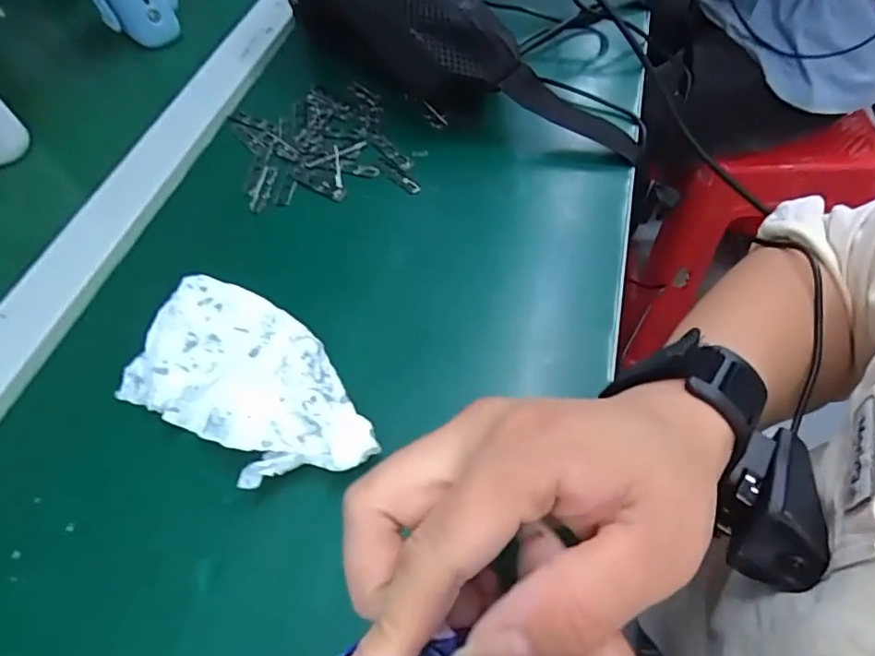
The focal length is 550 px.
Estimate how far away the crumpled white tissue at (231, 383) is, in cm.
28.1
